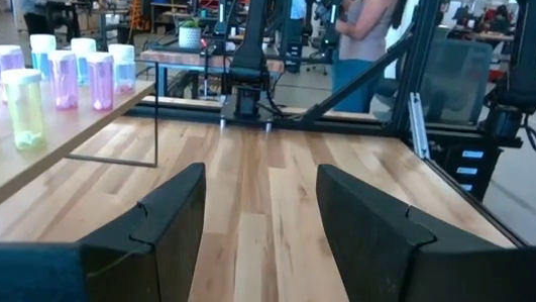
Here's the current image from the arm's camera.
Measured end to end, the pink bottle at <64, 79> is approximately 6.3 centimetres.
